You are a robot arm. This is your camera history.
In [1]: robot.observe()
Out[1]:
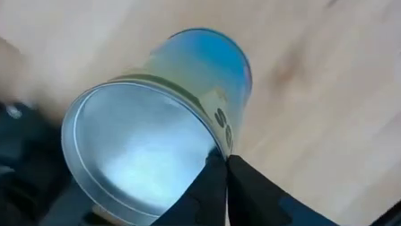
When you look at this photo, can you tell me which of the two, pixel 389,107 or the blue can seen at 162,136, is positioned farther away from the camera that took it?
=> Pixel 389,107.
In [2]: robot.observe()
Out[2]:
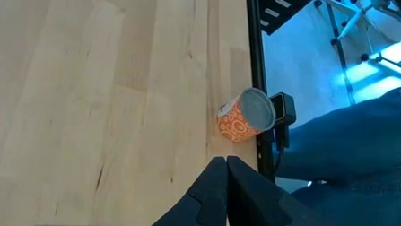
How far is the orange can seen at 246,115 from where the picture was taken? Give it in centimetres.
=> 40.1 cm.
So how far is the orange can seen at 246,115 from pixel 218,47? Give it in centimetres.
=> 15.7 cm.
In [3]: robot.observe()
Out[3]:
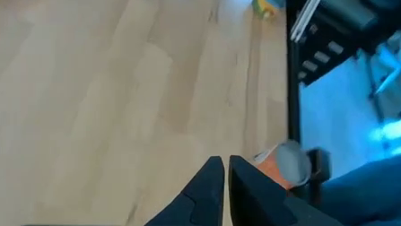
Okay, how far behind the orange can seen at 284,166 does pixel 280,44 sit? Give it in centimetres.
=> 22.4 cm.
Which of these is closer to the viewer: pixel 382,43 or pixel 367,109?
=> Pixel 382,43.
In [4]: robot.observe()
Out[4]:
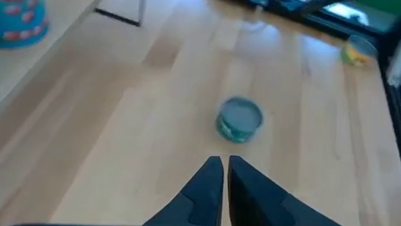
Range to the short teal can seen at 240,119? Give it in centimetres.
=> 42.7 cm.
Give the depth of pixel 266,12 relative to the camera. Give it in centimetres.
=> 68.6 cm.
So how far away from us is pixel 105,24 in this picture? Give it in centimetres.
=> 52.2 cm.
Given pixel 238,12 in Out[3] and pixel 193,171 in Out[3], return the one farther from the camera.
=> Pixel 238,12 in Out[3].
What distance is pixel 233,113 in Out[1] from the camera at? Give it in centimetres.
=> 12.4 cm.
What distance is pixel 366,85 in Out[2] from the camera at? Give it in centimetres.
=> 264.6 cm.
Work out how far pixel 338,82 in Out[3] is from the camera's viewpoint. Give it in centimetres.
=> 237.1 cm.
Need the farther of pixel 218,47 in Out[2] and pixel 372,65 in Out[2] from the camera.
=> Pixel 372,65 in Out[2].
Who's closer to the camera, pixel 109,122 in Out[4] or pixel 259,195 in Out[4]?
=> Pixel 259,195 in Out[4].
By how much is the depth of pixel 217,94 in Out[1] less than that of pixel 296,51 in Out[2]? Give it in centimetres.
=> 210.5 cm.
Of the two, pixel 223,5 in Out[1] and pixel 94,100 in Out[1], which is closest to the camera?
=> Pixel 94,100 in Out[1].
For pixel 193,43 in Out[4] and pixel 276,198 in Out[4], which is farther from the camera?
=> Pixel 193,43 in Out[4].
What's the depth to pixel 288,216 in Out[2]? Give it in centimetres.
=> 6.2 cm.
